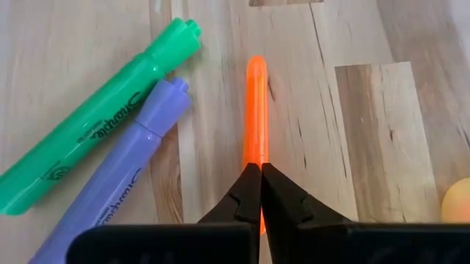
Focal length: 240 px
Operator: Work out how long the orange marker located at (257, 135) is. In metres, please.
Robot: 0.048 metres
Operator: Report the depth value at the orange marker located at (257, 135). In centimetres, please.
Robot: 10.3 centimetres
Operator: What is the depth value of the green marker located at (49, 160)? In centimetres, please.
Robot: 8.7 centimetres
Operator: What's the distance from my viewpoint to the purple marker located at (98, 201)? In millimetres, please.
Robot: 85 millimetres
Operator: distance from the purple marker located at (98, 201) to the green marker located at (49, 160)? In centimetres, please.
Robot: 2.4 centimetres
